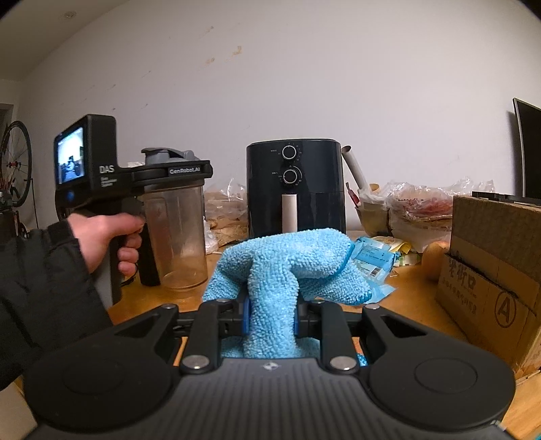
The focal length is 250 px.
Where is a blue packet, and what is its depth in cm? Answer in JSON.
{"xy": [376, 261], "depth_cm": 45.1}
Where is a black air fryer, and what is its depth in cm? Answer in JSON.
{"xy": [294, 189], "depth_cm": 57.5}
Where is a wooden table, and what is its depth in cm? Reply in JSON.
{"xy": [406, 291], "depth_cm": 37.6}
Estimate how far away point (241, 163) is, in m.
1.049
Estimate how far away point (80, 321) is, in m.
0.145
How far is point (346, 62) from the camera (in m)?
0.876
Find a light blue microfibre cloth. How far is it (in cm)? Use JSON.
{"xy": [290, 267], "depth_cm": 11.1}
